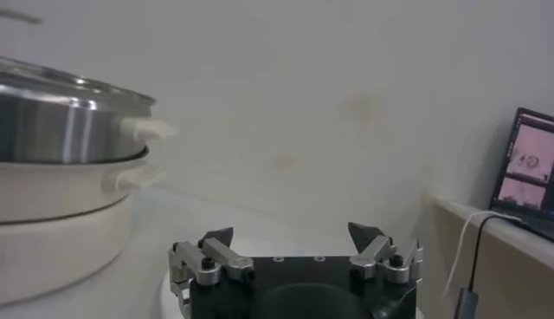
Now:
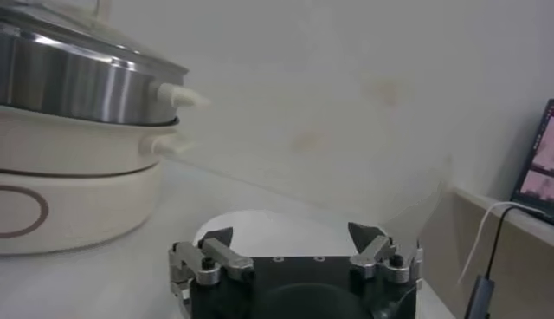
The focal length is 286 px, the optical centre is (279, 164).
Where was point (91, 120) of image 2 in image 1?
[50, 163]
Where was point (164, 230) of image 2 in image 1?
[139, 264]
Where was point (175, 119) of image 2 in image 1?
[144, 149]
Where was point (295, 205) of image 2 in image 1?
[278, 226]
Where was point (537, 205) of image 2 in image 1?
[514, 212]
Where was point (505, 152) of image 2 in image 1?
[481, 161]
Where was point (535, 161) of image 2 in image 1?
[509, 168]
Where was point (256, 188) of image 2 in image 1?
[238, 210]
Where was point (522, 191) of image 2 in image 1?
[499, 198]
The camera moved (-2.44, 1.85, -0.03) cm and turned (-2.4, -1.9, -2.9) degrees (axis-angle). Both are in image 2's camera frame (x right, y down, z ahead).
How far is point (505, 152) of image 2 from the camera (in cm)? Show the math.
Same point in image 1: (481, 161)
Lens distortion: small
Without the rotation = (481, 161) rotated by (2.4, 1.9, 2.9) degrees = (496, 160)
Shift in x = 496 - 505 = -9 px, too small to triangulate
Depth by eye ≈ 68.1 cm
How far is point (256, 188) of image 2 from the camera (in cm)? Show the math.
Same point in image 1: (238, 210)
Lens distortion: small
Without the rotation = (238, 210) rotated by (2.4, 1.9, 2.9) degrees = (246, 196)
Shift in x = 246 - 256 = -10 px
Pixels from centre = 246 - 279 = -33 px
Depth = (focal length · move right - pixels from centre · move ahead) / shift = (286 · (-2.44) - (-33) · (-0.03)) / (-10) = (-697.84 - 0.99) / (-10) = -698.83 / (-10) = 69.9 cm
